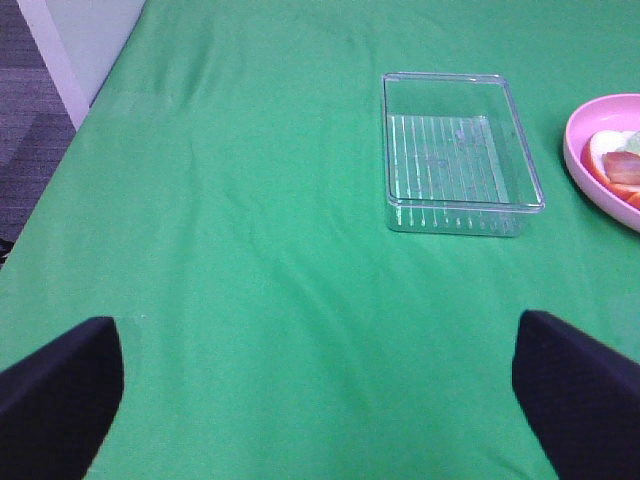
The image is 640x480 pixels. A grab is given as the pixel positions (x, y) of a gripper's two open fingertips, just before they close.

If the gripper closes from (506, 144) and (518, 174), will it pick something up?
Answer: No

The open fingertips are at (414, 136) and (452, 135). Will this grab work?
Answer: No

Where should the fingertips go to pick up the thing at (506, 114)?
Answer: [[358, 150], [409, 146]]

